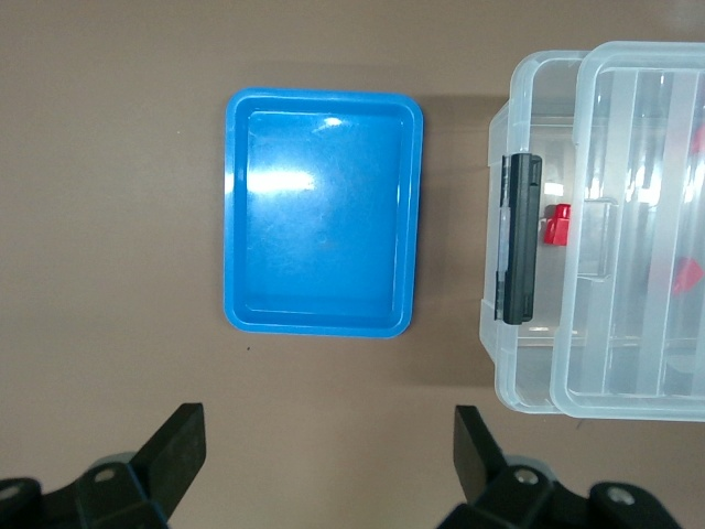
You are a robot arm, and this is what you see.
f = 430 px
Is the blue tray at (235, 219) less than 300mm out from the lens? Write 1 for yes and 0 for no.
0
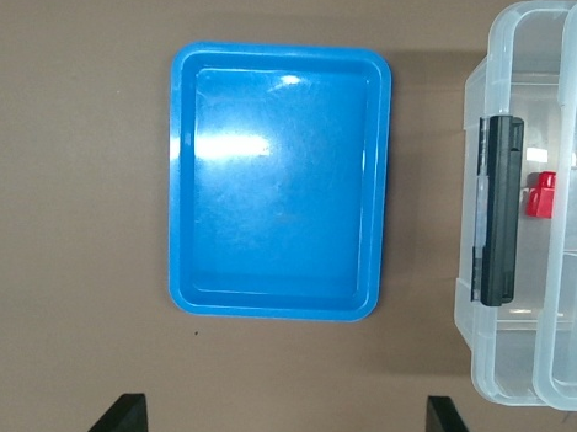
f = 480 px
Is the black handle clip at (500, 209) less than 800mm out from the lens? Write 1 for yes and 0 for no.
1
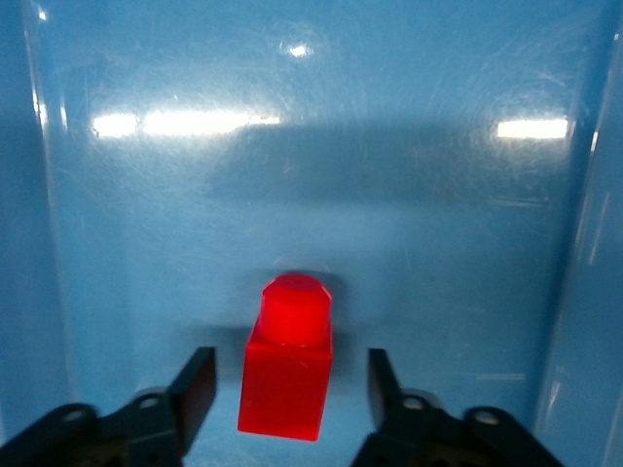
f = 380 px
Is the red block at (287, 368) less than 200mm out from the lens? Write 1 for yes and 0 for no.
1
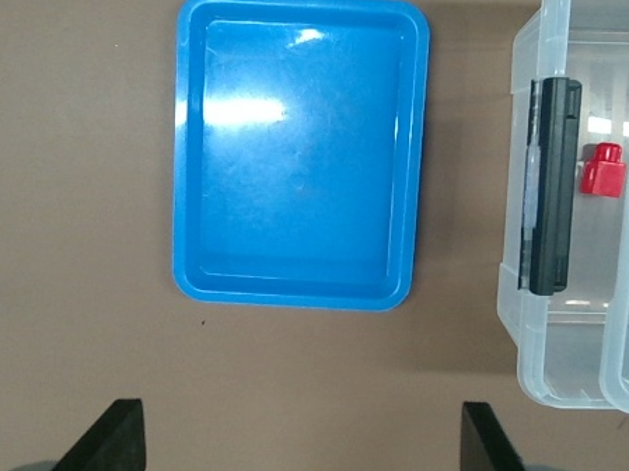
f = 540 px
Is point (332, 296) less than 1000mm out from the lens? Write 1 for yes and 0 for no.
1
